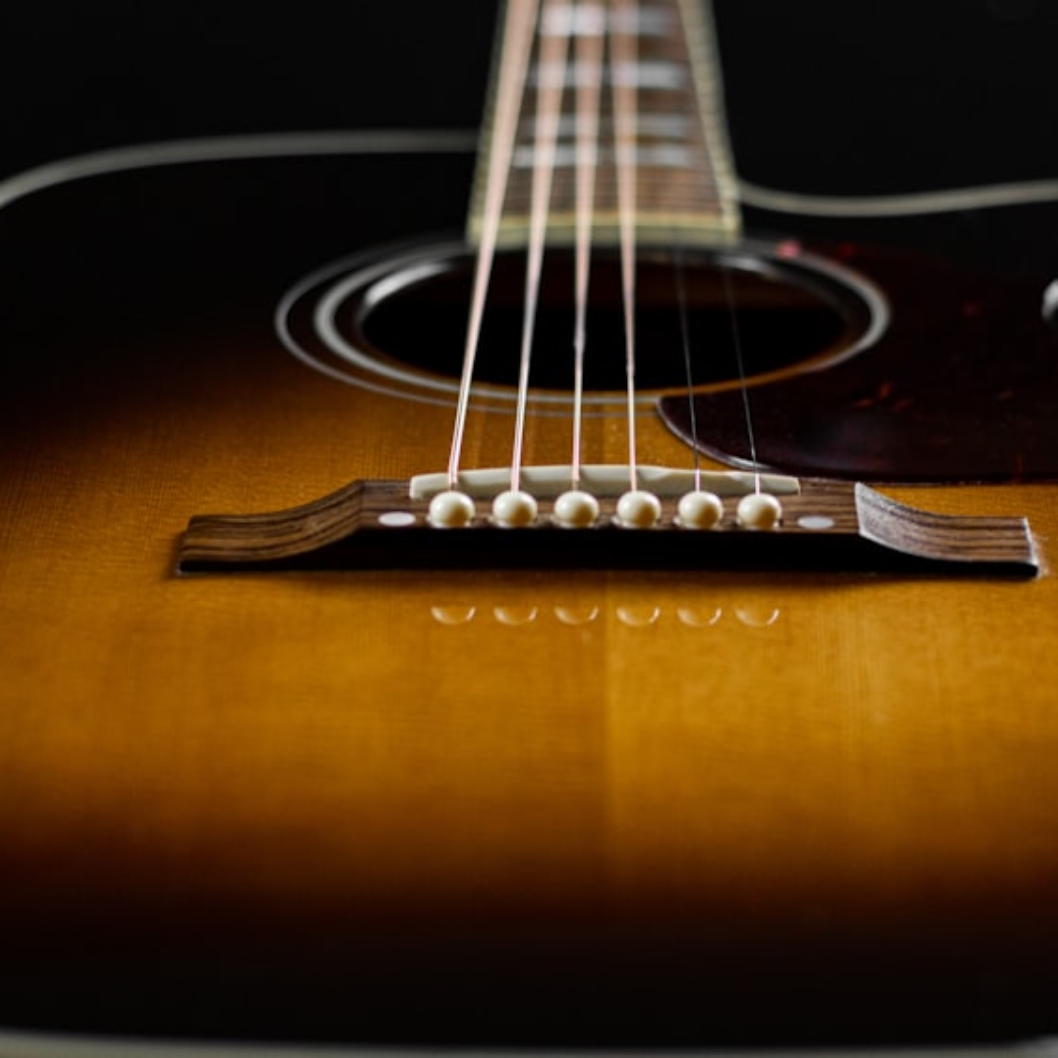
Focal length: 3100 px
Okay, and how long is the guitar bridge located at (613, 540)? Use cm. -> Best guess, 15.2 centimetres.
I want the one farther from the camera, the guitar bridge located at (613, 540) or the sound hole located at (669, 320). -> The sound hole is more distant.
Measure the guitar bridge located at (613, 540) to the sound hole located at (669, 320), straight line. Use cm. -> Best guess: 16.2 centimetres.
